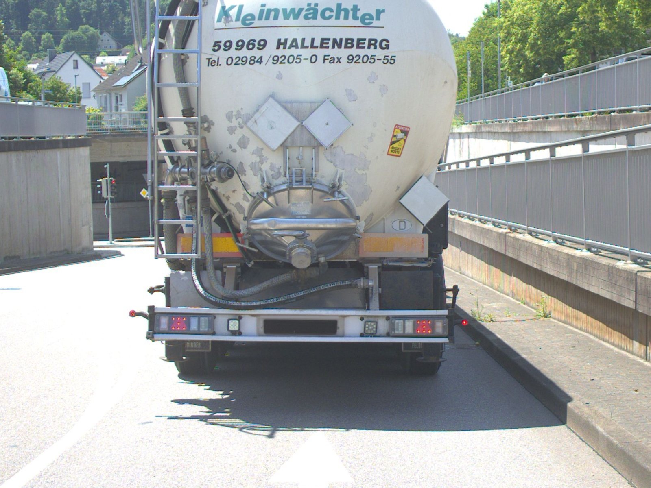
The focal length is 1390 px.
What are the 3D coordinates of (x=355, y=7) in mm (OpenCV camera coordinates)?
(228, -1776, 10544)

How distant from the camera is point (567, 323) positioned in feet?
56.6

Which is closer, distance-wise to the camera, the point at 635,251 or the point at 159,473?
the point at 159,473

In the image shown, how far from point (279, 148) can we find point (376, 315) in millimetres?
1436

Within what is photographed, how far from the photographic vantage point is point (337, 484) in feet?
26.1

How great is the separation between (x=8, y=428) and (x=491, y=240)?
17233 mm

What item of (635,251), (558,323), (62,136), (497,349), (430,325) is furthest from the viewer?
(62,136)

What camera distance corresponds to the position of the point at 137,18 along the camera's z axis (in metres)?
10.3

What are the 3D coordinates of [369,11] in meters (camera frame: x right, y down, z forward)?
(0.33, -1.74, 10.53)

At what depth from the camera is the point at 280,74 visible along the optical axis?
412 inches

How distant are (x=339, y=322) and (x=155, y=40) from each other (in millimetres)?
2551

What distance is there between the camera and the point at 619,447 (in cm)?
854

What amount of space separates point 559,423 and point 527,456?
1.44m

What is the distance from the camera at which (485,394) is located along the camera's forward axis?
1195 cm

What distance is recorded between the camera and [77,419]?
34.3ft

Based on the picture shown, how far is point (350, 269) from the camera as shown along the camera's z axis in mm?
13330

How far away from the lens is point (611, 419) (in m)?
9.49

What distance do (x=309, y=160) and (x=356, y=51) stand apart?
90 cm

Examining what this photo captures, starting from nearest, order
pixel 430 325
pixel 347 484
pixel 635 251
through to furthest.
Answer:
pixel 347 484 → pixel 430 325 → pixel 635 251

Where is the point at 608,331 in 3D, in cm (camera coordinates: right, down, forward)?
(302, 93, 1483)

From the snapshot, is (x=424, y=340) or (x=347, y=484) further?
(x=424, y=340)

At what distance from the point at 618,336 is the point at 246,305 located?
4875mm
